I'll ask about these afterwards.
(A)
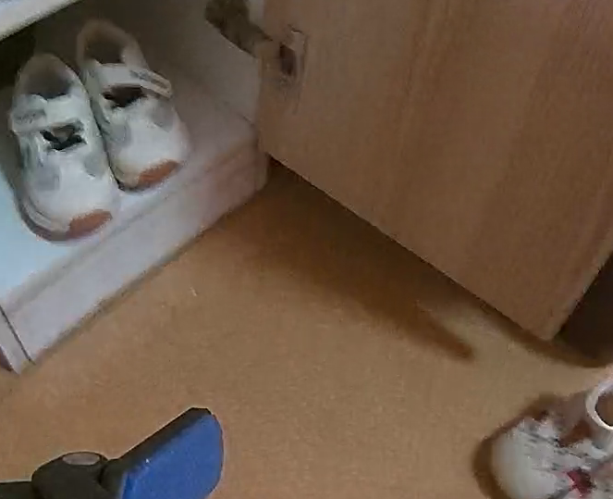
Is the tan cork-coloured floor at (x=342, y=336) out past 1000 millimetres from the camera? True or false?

False

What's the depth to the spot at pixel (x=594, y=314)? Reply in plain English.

About 531 millimetres from the camera.

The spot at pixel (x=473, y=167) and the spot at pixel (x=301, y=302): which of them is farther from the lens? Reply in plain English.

Looks like the spot at pixel (x=301, y=302).

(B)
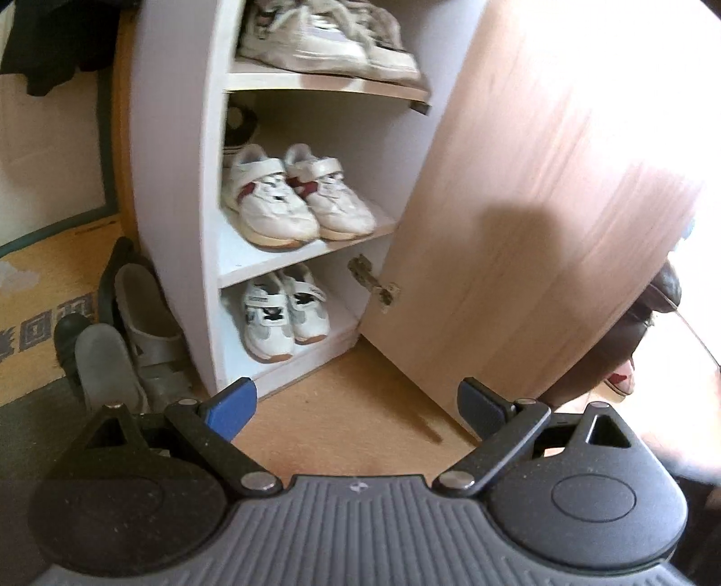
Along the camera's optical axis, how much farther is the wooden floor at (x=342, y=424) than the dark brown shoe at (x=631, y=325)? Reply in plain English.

241 millimetres.

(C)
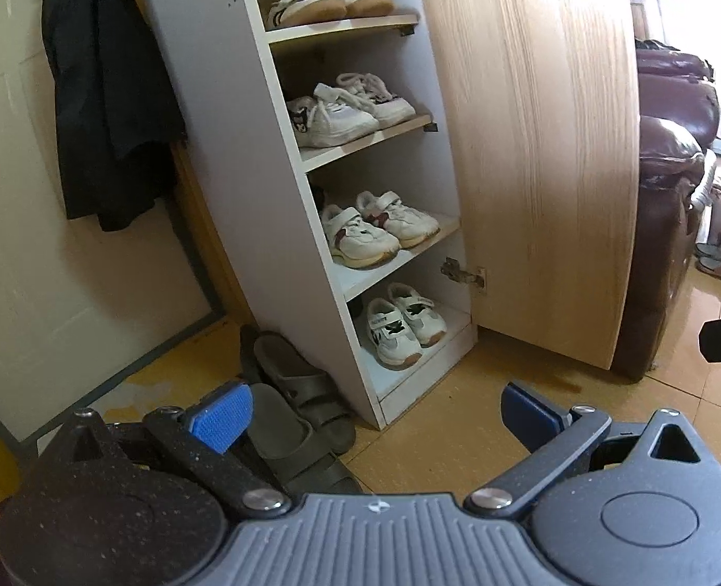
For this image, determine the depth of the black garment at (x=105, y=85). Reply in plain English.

Roughly 492 millimetres.

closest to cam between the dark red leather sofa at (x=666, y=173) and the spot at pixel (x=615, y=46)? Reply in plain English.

The spot at pixel (x=615, y=46) sits closer.

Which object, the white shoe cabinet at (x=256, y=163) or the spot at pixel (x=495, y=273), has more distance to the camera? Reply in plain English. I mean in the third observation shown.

The spot at pixel (x=495, y=273) is further away.

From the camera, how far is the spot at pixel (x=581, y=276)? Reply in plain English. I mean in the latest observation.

526 millimetres.

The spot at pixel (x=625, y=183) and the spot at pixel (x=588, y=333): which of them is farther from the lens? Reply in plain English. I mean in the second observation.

The spot at pixel (x=588, y=333) sits farther back.

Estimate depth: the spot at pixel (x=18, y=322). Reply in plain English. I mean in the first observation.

Depth: 501 millimetres.

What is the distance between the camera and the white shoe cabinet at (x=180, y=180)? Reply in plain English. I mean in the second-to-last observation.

Roughly 265 millimetres.

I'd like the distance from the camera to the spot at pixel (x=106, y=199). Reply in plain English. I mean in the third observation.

Roughly 609 millimetres from the viewpoint.

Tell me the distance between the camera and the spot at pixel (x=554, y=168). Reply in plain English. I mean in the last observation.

Estimated at 468 millimetres.

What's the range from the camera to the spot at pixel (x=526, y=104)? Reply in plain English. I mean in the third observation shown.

The camera is 445 millimetres from the spot at pixel (x=526, y=104).

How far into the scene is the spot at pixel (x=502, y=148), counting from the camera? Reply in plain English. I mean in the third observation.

The spot at pixel (x=502, y=148) sits about 511 millimetres away.

